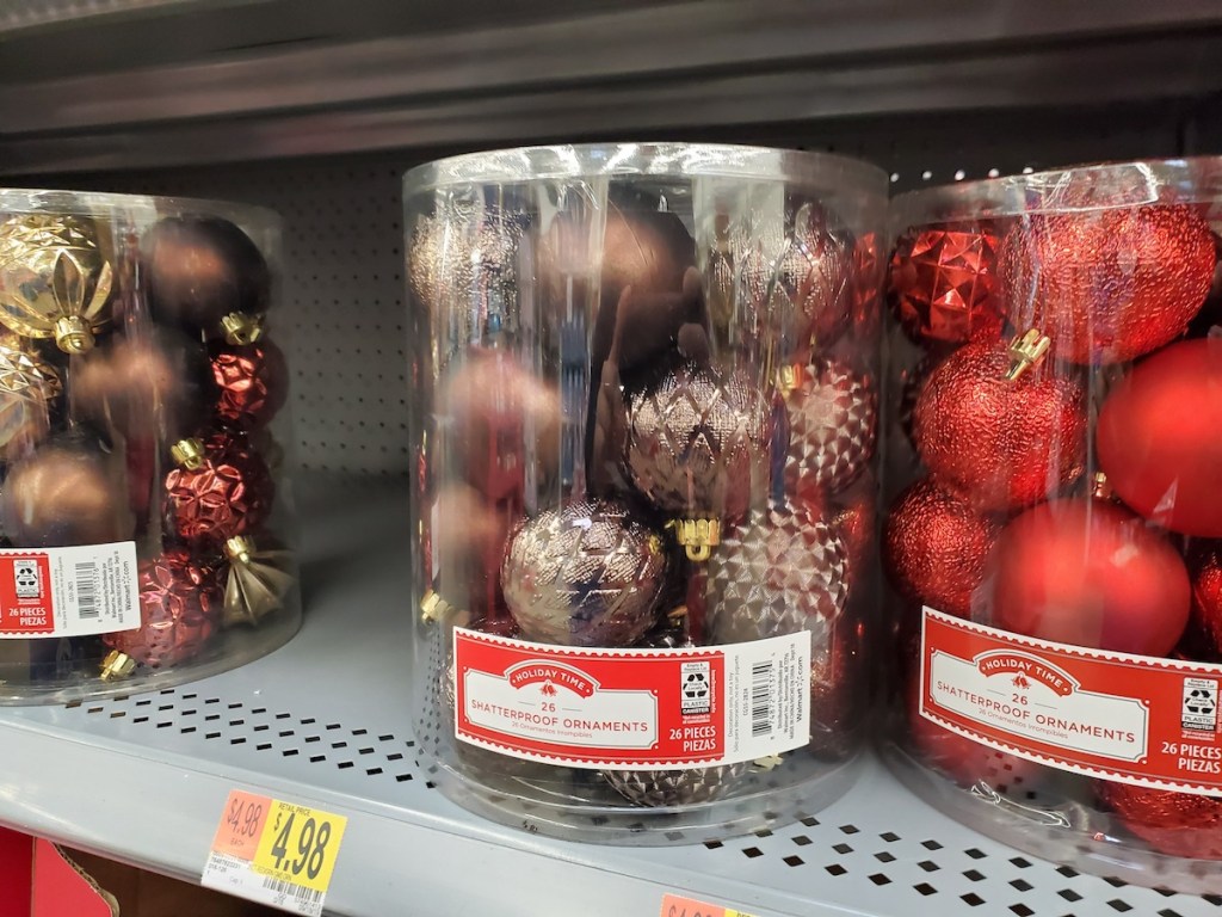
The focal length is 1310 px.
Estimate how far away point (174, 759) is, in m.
0.516
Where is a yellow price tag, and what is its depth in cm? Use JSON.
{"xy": [300, 845], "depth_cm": 47.6}
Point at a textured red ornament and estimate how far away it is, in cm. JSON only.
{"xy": [1108, 278], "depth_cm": 43.4}
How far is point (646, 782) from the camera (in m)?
0.460
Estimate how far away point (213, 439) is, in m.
0.620
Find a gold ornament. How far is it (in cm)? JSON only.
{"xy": [255, 580], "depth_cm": 63.5}
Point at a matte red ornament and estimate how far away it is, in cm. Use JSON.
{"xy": [1090, 578], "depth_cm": 43.4}
